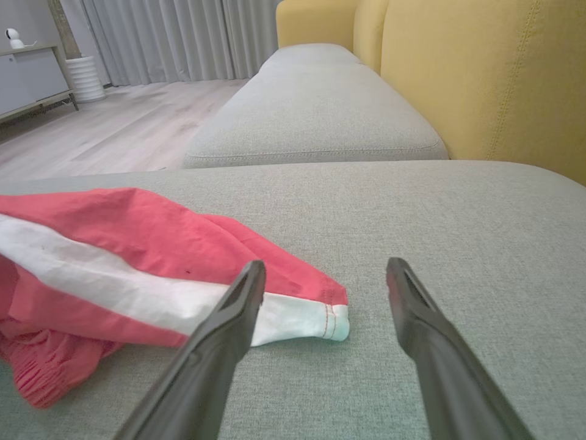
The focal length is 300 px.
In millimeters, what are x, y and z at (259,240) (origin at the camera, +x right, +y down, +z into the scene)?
(-23, 15, 213)

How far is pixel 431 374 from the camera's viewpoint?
6.4 centimetres

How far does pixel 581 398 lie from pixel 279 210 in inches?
10.33

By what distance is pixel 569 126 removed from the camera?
457 mm

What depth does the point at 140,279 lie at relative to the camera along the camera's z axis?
183mm

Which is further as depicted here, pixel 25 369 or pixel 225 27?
pixel 225 27

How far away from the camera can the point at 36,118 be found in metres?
2.661

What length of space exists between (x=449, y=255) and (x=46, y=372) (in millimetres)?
273

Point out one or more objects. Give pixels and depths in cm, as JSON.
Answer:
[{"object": "yellow backrest", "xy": [510, 74], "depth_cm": 45.6}, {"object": "shorts", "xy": [132, 232], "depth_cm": 20.4}]

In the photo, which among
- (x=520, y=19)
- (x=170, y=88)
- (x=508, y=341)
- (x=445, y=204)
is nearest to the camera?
(x=508, y=341)

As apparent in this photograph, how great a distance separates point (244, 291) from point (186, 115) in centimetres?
246.9

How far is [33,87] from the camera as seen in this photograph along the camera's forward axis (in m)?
2.352

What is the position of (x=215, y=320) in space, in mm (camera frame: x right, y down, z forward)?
(-21, 27, 81)

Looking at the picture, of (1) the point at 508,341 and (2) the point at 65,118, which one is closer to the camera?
(1) the point at 508,341

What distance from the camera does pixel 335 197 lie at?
0.324m

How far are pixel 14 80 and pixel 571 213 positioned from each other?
10.055 feet

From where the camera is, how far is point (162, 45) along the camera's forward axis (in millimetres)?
3522

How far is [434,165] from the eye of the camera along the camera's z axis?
40.4 centimetres
